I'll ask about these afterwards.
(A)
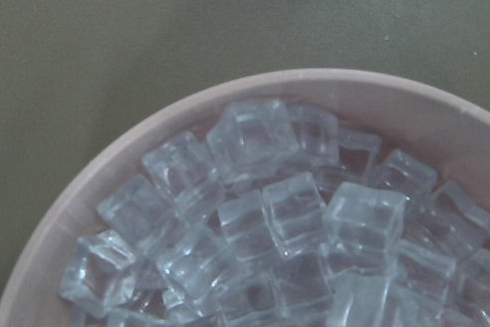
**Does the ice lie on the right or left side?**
left

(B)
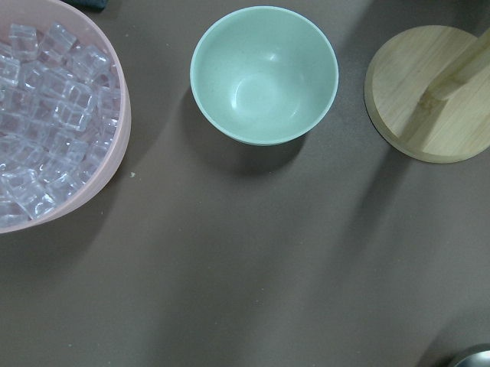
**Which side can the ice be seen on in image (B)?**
left

